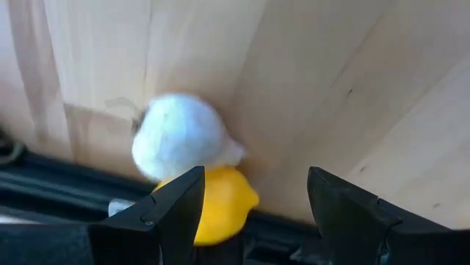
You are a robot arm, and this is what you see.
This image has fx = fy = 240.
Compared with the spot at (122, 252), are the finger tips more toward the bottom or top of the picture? top
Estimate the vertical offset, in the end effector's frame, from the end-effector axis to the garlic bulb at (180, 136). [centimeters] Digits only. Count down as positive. -1.9
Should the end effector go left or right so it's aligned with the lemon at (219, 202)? left
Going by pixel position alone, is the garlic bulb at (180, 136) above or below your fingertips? above
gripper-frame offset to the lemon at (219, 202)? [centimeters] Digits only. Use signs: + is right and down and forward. [-2.0, 2.8, 1.8]
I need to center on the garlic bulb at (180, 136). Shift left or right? left
